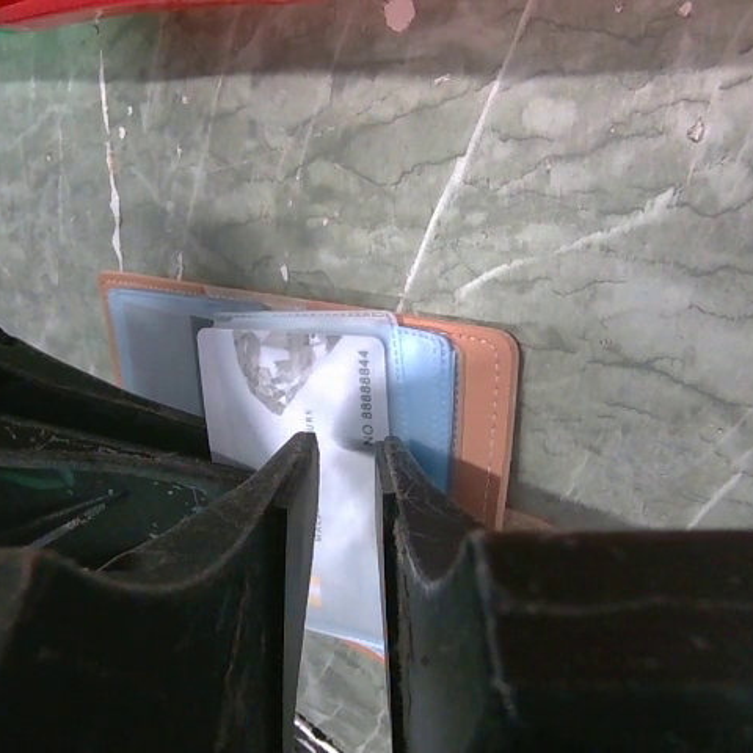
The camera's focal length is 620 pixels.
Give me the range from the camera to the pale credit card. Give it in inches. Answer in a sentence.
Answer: It's about 6 in away.
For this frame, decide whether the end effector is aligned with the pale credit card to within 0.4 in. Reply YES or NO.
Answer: NO
